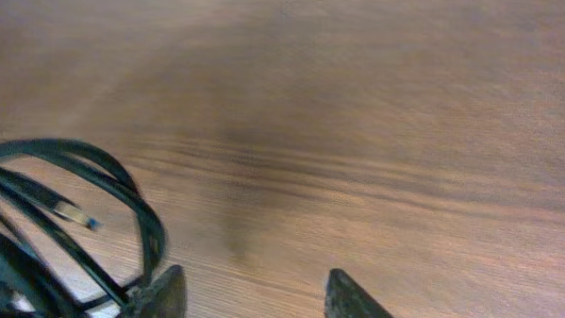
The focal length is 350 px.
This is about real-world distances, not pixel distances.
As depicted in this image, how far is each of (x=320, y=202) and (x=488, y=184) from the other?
11.1 cm

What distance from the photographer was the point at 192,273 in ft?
0.883

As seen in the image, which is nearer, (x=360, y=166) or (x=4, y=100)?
(x=360, y=166)

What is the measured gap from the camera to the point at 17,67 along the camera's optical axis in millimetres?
433

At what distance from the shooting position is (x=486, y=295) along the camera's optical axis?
0.703 feet

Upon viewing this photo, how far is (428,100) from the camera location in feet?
0.871

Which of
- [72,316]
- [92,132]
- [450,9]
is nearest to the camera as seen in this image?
[72,316]

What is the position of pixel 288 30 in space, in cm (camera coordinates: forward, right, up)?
(32.5, 0.6, 12.1)

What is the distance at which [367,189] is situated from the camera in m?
0.254

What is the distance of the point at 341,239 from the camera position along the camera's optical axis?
248mm

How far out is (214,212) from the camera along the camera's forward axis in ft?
0.924

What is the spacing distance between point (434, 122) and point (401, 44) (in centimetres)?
7.5

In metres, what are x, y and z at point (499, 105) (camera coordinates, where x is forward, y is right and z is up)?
(0.250, 0.151, 0.037)

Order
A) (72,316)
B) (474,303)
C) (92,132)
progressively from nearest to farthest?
(72,316) → (474,303) → (92,132)

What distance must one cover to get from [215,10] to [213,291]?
0.280 m

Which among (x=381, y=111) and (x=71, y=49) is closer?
(x=381, y=111)

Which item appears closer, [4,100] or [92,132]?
[92,132]

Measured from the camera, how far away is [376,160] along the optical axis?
0.855 feet

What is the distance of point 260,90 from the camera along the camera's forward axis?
310 millimetres

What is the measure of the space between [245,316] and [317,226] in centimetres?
8.3

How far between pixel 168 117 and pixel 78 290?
0.176m

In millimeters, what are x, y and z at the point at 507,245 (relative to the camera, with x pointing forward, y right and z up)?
(220, 137, -53)

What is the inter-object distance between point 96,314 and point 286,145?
215mm
